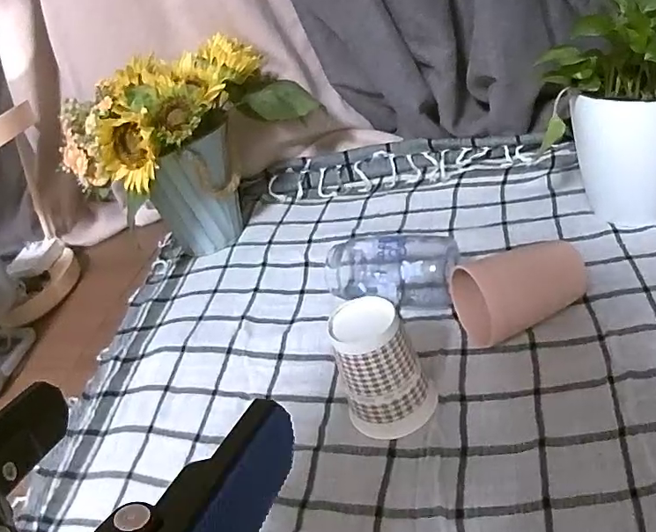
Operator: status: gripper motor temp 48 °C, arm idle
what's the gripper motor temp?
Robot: The gripper motor is at 48 °C.
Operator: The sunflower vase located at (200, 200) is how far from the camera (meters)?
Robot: 0.702
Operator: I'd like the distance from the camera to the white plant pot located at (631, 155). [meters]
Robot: 0.479
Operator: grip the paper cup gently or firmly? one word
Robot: Gently
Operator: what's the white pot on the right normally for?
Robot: holding a growing plant
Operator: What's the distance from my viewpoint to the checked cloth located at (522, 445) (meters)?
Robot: 0.357
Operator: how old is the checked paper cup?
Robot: can't tell from the photo
